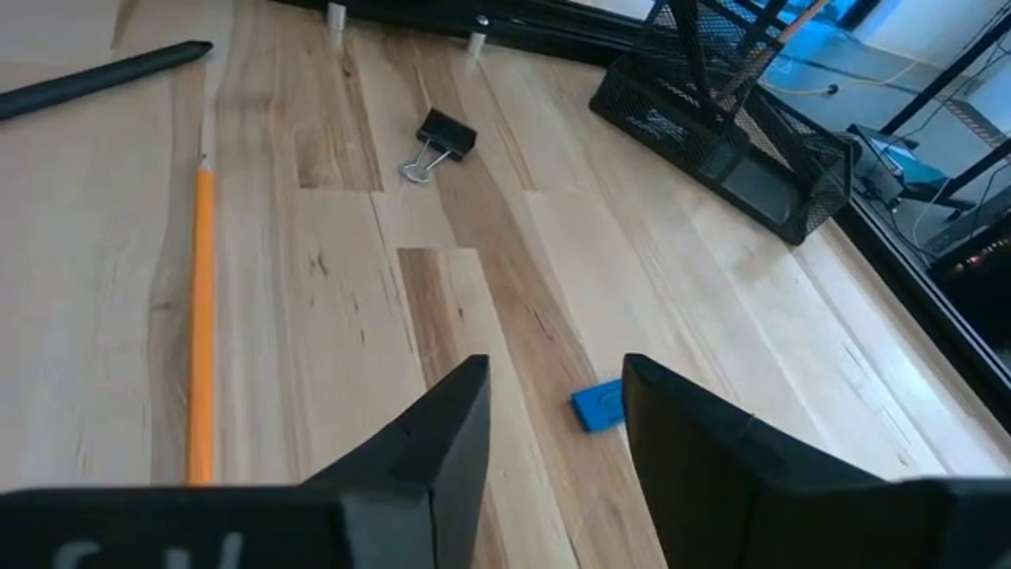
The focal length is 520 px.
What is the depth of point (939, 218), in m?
2.581
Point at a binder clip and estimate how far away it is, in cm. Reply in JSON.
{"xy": [443, 141], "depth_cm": 31.2}
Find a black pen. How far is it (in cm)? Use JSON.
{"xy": [103, 78], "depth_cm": 24.8}
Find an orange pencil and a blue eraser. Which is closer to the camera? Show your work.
Orange pencil: pixel (201, 316), depth ≈ 20.0 cm
Blue eraser: pixel (597, 405), depth ≈ 24.1 cm
Depths: 20.0 < 24.1
Closer: orange pencil
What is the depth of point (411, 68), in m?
0.359
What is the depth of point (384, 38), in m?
0.369
